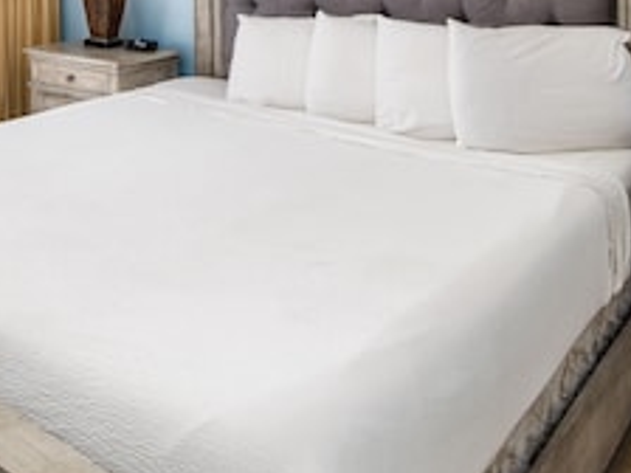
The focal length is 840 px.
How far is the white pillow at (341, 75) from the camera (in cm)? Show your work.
Opposite edges: (345, 16), (340, 120)
Real size ≈ 35.6 cm
Size in pixels = √((345 - 340)² + (120 - 16)²) = 104 px
Distance from the camera = focal length × real size / size in pixels = 840 × 35.6 / 104 = 287.5 cm
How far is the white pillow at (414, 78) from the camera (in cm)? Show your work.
Opposite edges: (416, 22), (416, 138)
Real size ≈ 36.3 cm
Size in pixels = 138 - 22 = 116 px
Distance from the camera = focal length × real size / size in pixels = 840 × 36.3 / 116 = 262.9 cm
